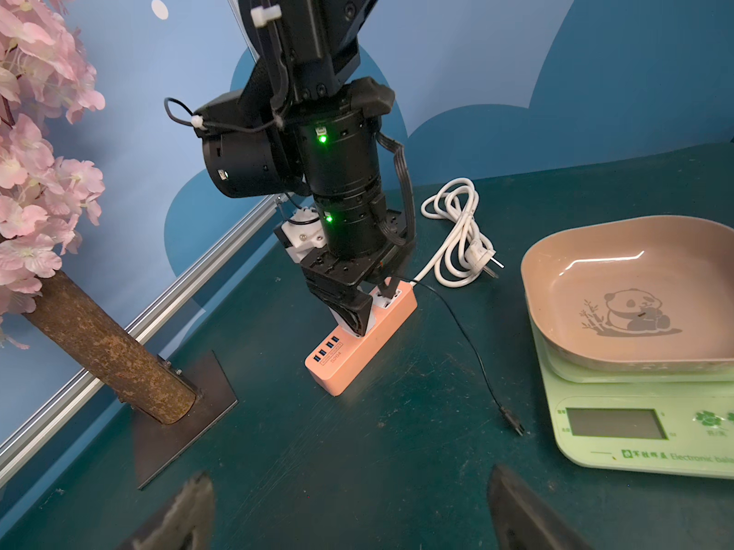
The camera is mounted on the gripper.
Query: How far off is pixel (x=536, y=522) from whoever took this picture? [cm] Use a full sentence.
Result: The z-distance from the camera to pixel (x=536, y=522) is 6.8cm.
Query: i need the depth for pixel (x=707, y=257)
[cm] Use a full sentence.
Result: From the lens, pixel (x=707, y=257) is about 26.2cm away.
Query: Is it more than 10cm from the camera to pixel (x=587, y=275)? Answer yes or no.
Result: Yes
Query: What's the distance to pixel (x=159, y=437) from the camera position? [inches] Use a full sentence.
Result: Measured from the camera, pixel (x=159, y=437) is 14.3in away.
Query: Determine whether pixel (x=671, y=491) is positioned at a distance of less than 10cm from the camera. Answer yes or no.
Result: No
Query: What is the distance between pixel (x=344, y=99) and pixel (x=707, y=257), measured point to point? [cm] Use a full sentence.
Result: In the real scene, pixel (x=344, y=99) and pixel (x=707, y=257) are separated by 30.3cm, point to point.
